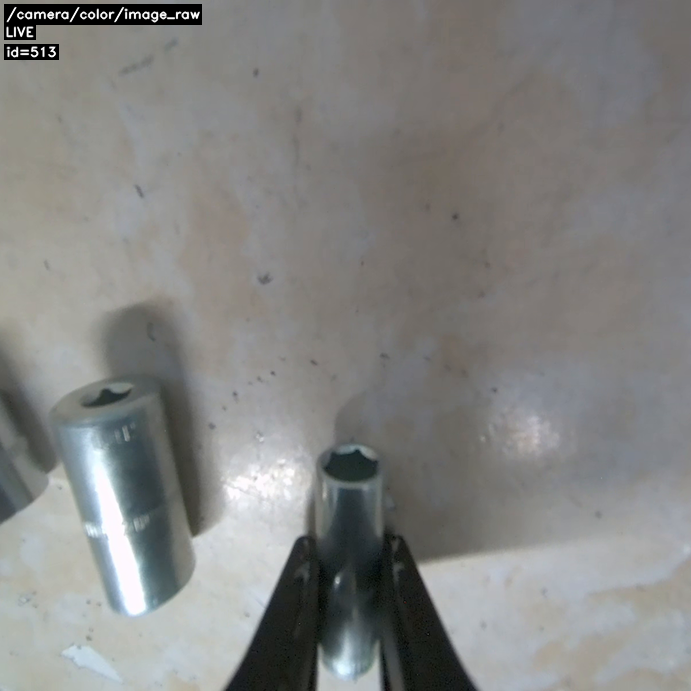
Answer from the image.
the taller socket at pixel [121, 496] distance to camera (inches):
3.0
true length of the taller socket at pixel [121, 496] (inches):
1.9
